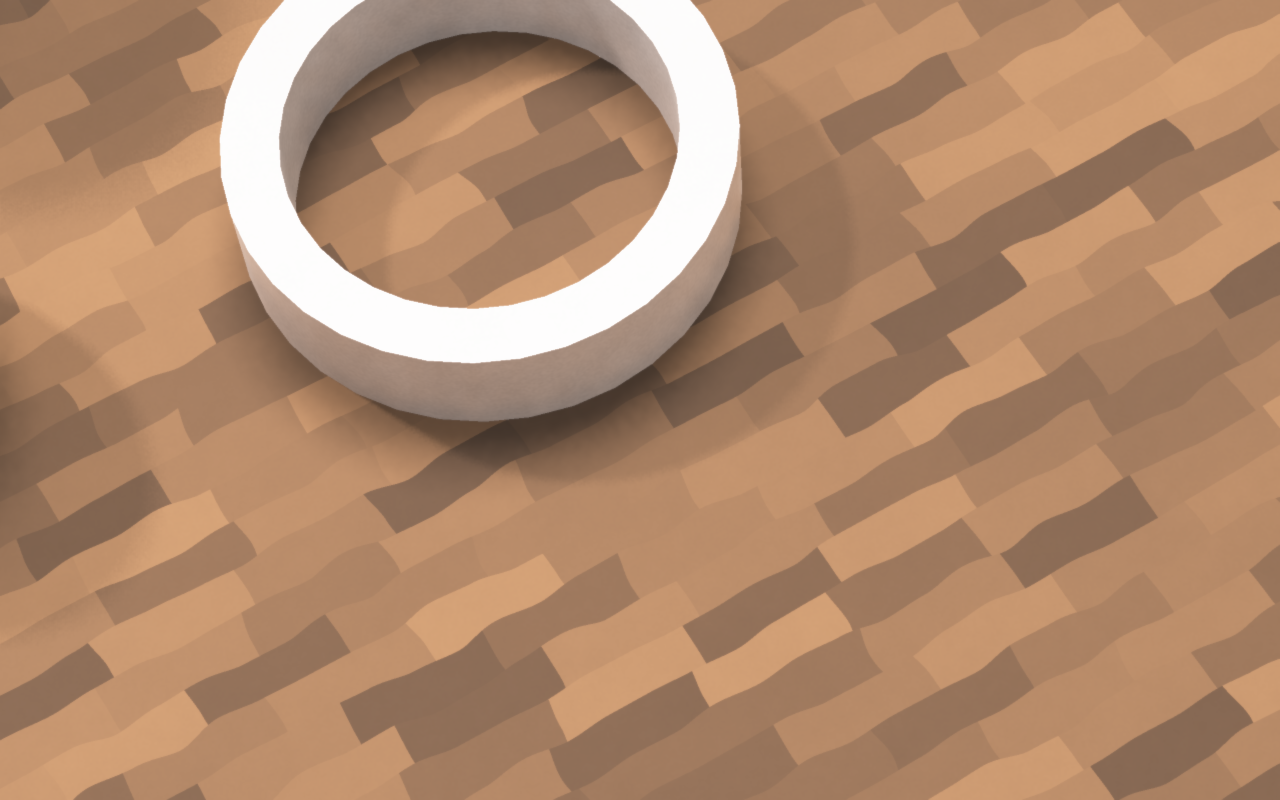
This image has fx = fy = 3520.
Question: For this image, is the spot at pixel (690, 82) less than 310 millimeters away from the camera?
A. Yes
B. No
Answer: B. No

Question: depth from camera for the spot at pixel (1018, 721)
A. 1033 millimeters
B. 631 millimeters
Answer: B. 631 millimeters

Question: Let me check the distance from the spot at pixel (436, 25) to the spot at pixel (690, 82).
A. 60 millimeters
B. 38 millimeters
Answer: A. 60 millimeters

Question: How far away from the viewer does the spot at pixel (328, 323) sit?
A. 398 millimeters
B. 1053 millimeters
C. 647 millimeters
Answer: C. 647 millimeters

Question: please estimate depth for the spot at pixel (18, 242)
A. 2151 millimeters
B. 686 millimeters
C. 3808 millimeters
D. 1215 millimeters
Answer: B. 686 millimeters

